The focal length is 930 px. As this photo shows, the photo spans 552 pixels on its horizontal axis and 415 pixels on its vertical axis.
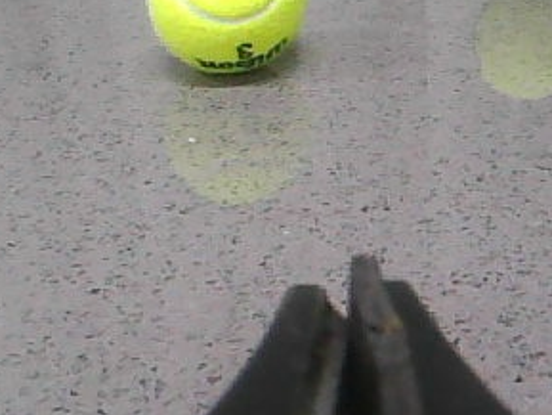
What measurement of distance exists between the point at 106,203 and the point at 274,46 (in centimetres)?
12.2

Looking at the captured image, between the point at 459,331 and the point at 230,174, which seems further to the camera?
the point at 230,174

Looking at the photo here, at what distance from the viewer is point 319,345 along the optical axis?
0.343 ft

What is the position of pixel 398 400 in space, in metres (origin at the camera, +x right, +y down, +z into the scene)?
(0.012, 0.018, 0.090)

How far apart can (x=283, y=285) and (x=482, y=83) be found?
17.3 cm

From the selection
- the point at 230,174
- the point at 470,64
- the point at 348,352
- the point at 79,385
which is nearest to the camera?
the point at 348,352

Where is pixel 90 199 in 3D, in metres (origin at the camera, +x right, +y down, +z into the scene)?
(-0.065, -0.003, 0.335)

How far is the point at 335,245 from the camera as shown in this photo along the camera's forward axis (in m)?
0.296

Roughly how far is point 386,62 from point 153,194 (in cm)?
15.2

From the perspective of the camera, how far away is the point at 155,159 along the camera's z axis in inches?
14.22

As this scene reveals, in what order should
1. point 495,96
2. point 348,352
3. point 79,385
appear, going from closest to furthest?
point 348,352 → point 79,385 → point 495,96

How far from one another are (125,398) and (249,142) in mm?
148

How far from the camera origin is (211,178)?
34.3 cm

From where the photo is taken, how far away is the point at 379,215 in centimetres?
31.1

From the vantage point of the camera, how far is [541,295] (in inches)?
10.38

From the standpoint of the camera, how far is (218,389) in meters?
0.241

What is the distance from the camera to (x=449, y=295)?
0.268m

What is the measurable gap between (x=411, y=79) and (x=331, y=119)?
5.5 centimetres

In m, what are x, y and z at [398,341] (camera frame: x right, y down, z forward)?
(0.013, 0.014, 0.102)

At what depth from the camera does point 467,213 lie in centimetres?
30.7

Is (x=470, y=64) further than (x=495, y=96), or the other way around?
(x=470, y=64)

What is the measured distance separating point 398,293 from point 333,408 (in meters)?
0.022

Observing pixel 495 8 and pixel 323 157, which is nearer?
pixel 323 157
